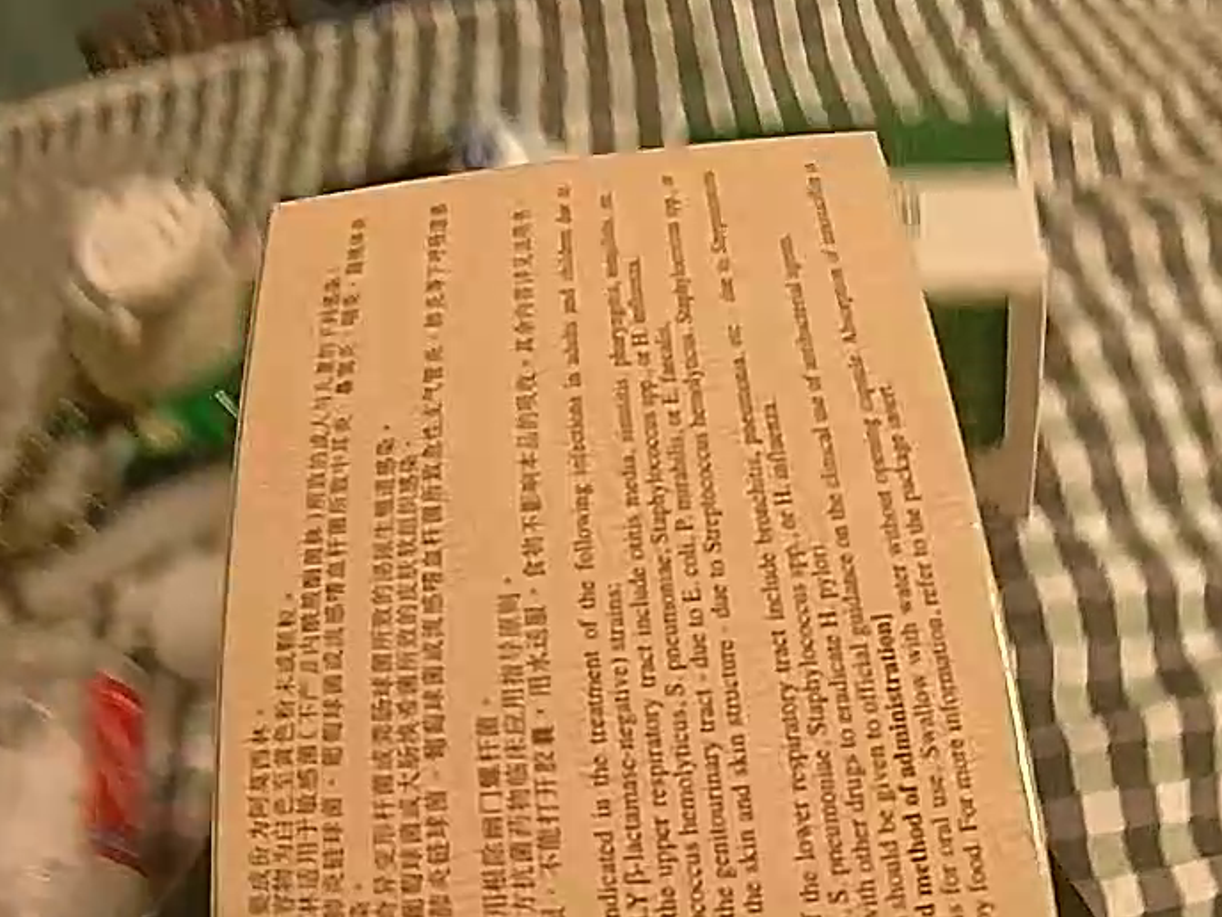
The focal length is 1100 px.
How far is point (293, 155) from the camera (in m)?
0.419
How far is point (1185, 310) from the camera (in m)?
0.300
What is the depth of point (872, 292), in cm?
10.5
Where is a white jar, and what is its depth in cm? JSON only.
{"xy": [141, 269], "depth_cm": 31.0}
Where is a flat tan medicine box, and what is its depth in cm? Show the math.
Position in the image: (620, 624)
Edge pixels: (221, 689), (996, 618)
Size in pixels = sqrt((996 - 221)**2 + (689 - 618)**2) = 778 px
Physical size ~ 6.7 cm
Distance = focal length * physical size / size in pixels = 1100 * 6.7 / 778 = 9.5 cm
